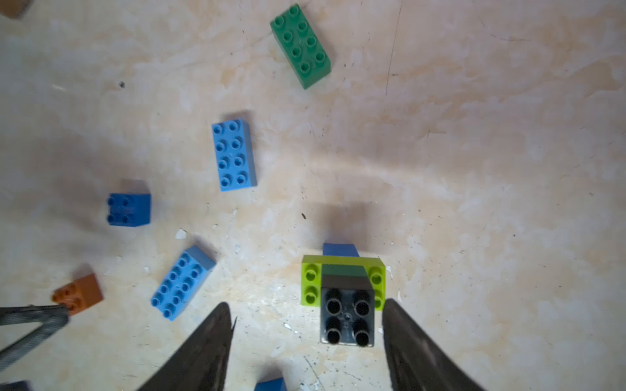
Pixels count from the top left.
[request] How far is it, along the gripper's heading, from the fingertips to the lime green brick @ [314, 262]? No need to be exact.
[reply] 0.07 m
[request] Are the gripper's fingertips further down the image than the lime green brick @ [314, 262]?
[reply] Yes
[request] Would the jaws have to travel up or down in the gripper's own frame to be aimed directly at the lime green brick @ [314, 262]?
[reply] Down
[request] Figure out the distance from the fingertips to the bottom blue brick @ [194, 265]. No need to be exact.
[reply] 0.17 m
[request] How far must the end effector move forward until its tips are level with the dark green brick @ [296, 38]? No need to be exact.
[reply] 0.18 m
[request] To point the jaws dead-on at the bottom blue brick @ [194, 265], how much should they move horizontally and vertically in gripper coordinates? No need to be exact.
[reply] Left 0.11 m, then down 0.07 m
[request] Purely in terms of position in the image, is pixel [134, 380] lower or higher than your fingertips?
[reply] Lower
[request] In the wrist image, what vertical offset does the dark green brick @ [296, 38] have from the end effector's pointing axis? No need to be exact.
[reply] Up 0.11 m
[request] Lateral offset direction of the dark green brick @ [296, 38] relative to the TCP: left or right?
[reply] Left
